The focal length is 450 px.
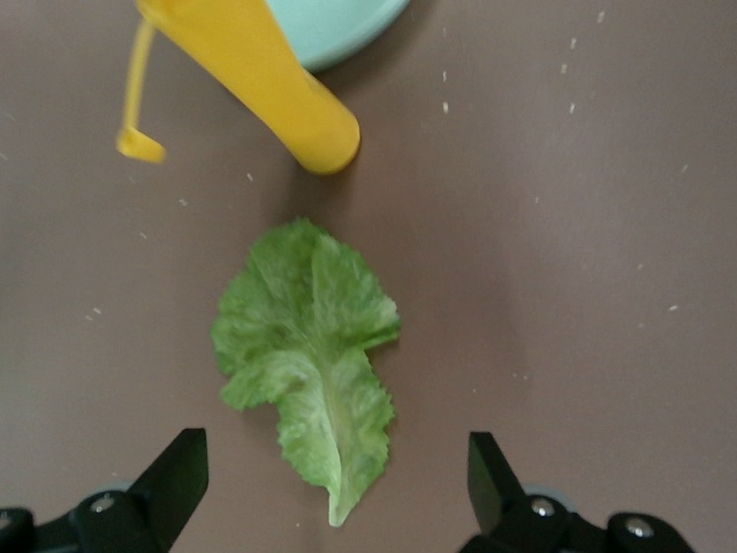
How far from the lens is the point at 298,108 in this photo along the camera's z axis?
230mm

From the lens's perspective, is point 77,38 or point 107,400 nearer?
point 107,400

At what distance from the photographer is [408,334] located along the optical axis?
0.806 ft

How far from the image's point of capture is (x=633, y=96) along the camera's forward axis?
229 mm

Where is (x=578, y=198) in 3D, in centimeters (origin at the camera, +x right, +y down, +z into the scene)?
(10.7, -4.1, 22.8)

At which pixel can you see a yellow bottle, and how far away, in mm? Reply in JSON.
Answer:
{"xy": [259, 75], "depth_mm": 202}

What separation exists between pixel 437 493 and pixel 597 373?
0.097 metres

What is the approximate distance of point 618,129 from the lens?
0.750 ft

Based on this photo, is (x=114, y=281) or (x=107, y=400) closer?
(x=107, y=400)

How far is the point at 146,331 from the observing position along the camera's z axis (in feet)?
1.033

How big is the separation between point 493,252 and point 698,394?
0.362 feet

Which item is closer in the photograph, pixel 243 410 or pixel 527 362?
pixel 527 362

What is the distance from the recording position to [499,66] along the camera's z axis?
26.1 centimetres

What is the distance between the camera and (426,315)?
24.4 centimetres

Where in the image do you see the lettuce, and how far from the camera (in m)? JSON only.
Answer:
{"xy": [310, 353], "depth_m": 0.249}

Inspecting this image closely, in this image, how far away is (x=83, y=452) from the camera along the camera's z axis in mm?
311

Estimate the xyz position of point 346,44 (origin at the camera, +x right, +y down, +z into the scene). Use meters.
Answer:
(-0.016, -0.146, 0.276)

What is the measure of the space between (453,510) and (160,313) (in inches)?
9.07

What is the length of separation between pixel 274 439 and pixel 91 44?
415 millimetres
